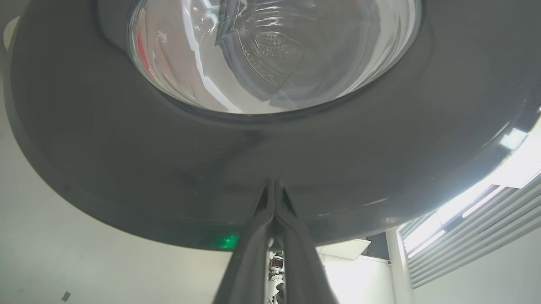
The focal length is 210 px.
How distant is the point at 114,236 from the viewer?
2.078ft

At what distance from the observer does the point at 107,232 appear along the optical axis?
23.78 inches
